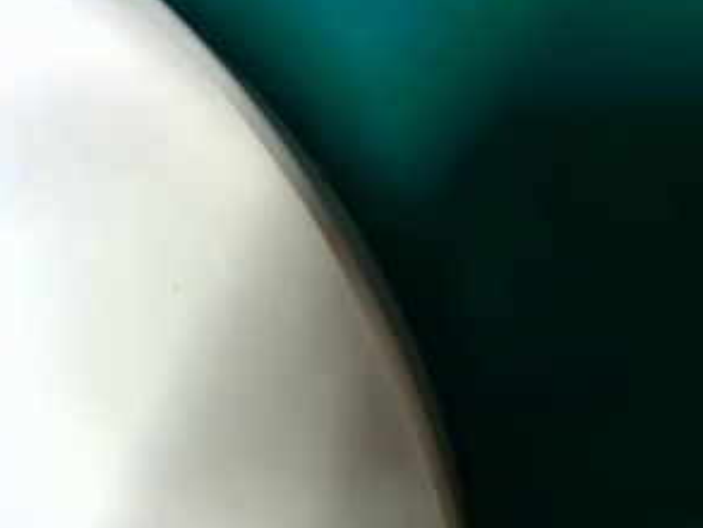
Question: Looking at this photo, what's the depth of the point at <553, 97>?
Answer: 87 millimeters

Question: From where this photo was taken, how far away is the point at <197, 399>?
Answer: 112 millimeters

Question: What depth does the camera see the point at <536, 106> at?
Answer: 87 millimeters

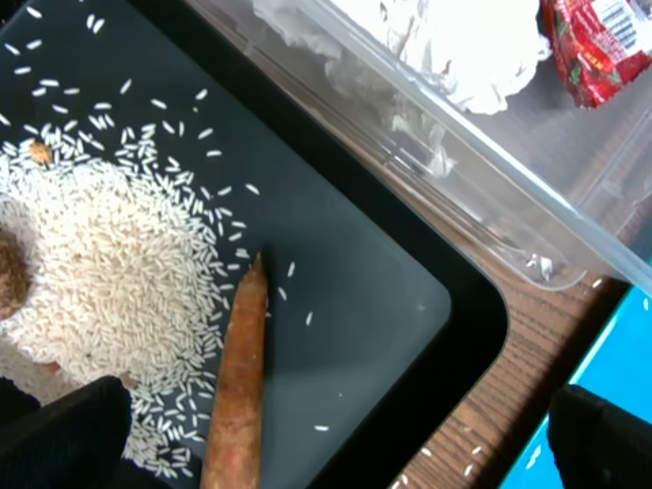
Question: Looking at this photo, what's the depth of the point at <610, 287>?
Answer: 237 millimeters

Question: From where this photo was taken, how far away is the point at <205, 150>?
Answer: 212 millimeters

Question: What depth does the camera see the point at <527, 103> at?
Answer: 222 millimeters

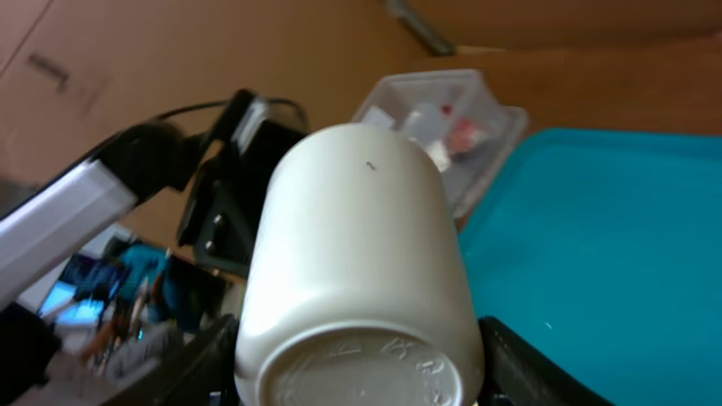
Question: Looking at this photo, what's the depth of the point at <587, 165>?
Answer: 405 millimeters

Question: From where this photo was taken, how far away is the point at <651, 160>?
Answer: 354 millimeters

Question: What depth does the camera see the point at <459, 350> at?
Answer: 76 millimeters

